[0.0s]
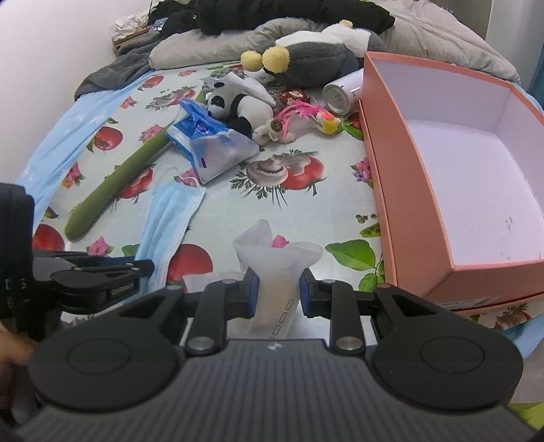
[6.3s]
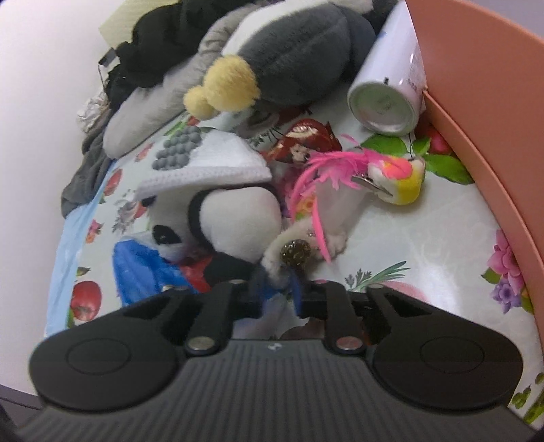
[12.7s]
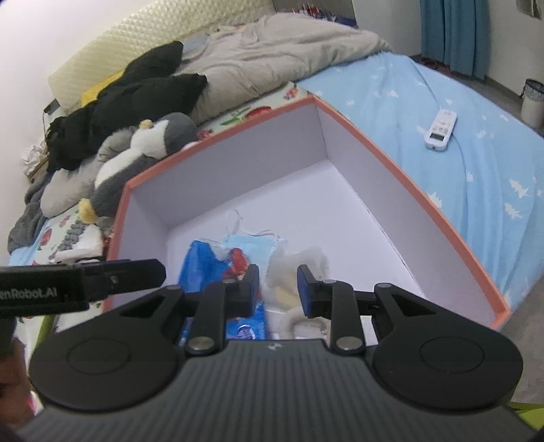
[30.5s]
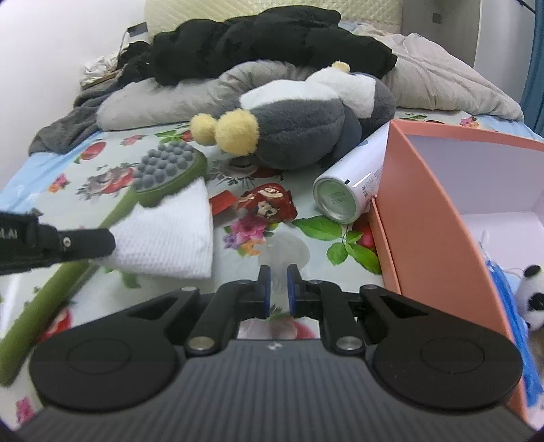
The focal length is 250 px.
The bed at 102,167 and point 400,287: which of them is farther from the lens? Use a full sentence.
From the camera's viewpoint, the farther of the bed at 102,167 and point 400,287 is the bed at 102,167.

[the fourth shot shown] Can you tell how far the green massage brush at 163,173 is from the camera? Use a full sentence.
The green massage brush at 163,173 appears at a camera distance of 29.0 centimetres.

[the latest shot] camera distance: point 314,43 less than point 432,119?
yes

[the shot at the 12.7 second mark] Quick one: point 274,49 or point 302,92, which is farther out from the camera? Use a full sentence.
Out of point 302,92 and point 274,49, the one further from the camera is point 274,49.

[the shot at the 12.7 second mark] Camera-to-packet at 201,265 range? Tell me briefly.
The depth at the packet at 201,265 is 27.1 centimetres.

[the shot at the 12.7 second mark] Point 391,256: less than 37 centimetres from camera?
yes

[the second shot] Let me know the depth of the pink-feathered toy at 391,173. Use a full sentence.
Along the camera's viewing axis, the pink-feathered toy at 391,173 is 14.1 centimetres out.

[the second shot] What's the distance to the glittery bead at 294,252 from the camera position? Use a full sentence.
Relative to the camera, the glittery bead at 294,252 sits at a depth of 15.5 centimetres.

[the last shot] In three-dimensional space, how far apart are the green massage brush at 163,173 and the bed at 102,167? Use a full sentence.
The green massage brush at 163,173 and the bed at 102,167 sit about 22.0 centimetres from each other.

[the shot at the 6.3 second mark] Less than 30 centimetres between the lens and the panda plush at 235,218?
yes

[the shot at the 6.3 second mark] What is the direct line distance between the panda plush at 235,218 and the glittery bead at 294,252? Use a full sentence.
In the real scene, the panda plush at 235,218 and the glittery bead at 294,252 are separated by 4.4 centimetres, point to point.

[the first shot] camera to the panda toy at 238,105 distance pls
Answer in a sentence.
The camera's distance to the panda toy at 238,105 comes out to 34.9 centimetres.

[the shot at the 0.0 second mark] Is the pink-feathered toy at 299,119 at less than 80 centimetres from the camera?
yes

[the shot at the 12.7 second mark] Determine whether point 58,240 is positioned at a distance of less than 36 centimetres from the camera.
no

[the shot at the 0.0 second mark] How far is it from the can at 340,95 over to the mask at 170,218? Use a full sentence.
The direct distance between the can at 340,95 and the mask at 170,218 works out to 31.9 centimetres.

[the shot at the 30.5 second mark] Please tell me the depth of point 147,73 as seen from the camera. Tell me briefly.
The distance between the lens and point 147,73 is 59.2 centimetres.

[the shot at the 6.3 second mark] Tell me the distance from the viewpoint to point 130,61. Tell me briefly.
Point 130,61 sits 41.9 centimetres from the camera.

